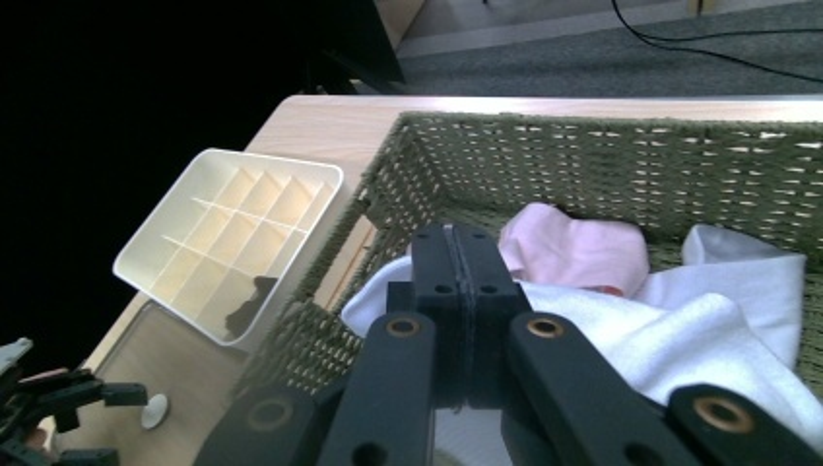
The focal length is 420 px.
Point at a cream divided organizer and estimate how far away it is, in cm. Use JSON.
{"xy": [216, 255], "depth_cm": 49.3}
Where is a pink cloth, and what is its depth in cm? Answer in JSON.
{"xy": [563, 251], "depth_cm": 32.2}
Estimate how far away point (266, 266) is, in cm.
46.0
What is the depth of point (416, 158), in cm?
37.8
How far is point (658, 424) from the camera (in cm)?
5.1
